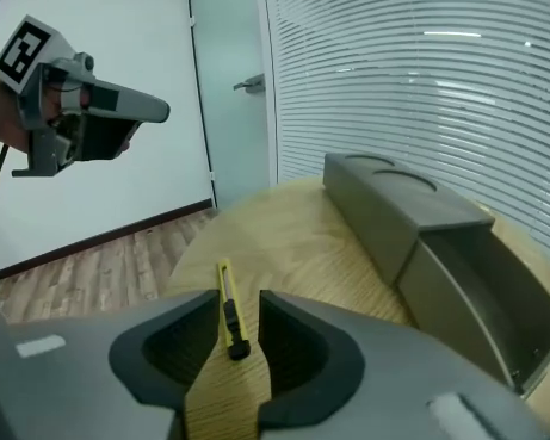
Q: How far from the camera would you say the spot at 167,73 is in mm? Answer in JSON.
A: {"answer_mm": 1035}
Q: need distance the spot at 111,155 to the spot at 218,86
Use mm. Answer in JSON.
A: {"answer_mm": 1213}
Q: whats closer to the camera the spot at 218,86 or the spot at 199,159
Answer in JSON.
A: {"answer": "spot at 218,86"}
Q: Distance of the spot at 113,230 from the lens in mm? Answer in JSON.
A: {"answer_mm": 1255}
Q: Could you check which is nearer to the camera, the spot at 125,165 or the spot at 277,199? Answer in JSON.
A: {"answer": "spot at 277,199"}
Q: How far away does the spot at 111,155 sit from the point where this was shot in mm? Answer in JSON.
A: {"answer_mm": 153}
